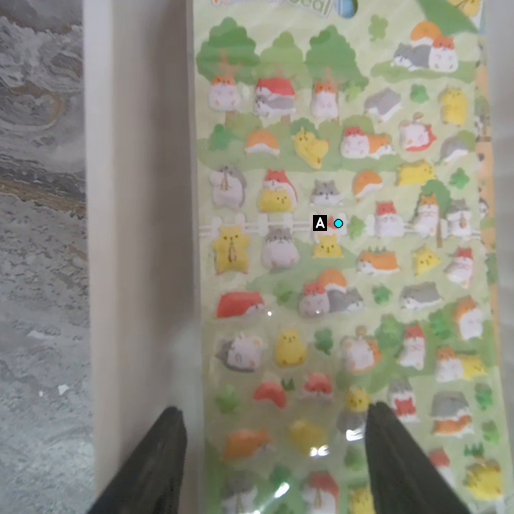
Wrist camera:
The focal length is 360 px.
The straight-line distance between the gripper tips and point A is 5.3cm.
